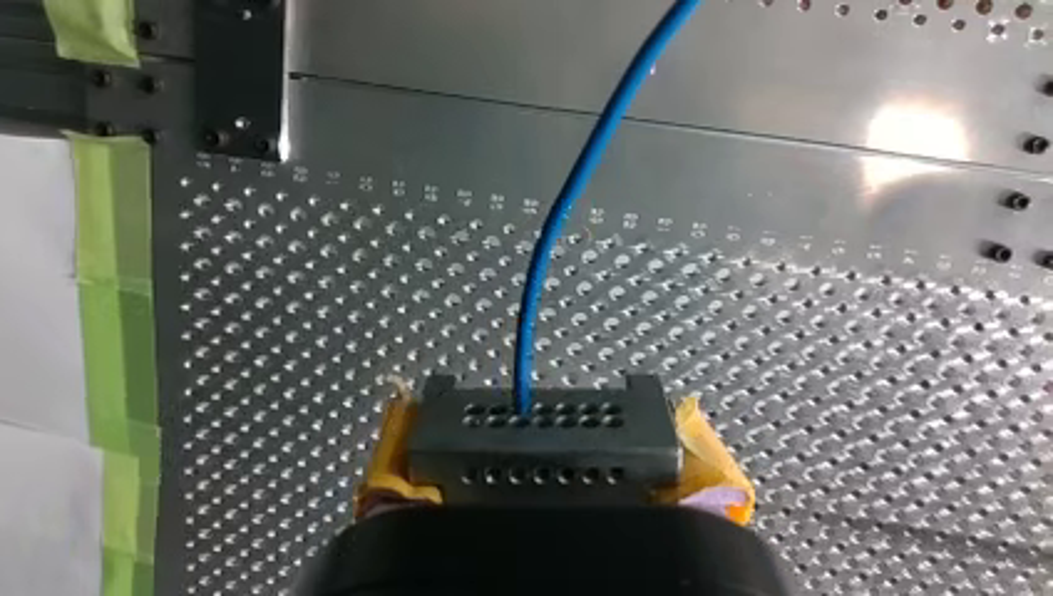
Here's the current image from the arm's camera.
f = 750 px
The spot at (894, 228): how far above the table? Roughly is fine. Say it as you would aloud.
Zero inches.
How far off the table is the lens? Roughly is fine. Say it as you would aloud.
Seventeen inches.
